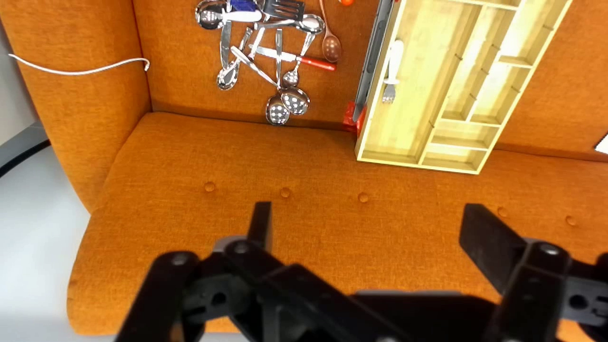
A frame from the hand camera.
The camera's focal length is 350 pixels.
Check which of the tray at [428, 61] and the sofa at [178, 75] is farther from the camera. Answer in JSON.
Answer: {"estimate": "sofa"}
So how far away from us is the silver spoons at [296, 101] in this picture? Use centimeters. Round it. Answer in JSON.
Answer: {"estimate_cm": 89}
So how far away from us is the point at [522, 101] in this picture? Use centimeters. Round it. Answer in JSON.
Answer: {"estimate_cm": 88}
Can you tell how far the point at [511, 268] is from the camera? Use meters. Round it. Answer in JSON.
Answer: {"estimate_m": 0.12}
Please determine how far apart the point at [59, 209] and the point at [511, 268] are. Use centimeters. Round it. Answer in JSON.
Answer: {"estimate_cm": 118}
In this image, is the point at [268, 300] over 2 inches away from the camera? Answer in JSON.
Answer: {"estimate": true}
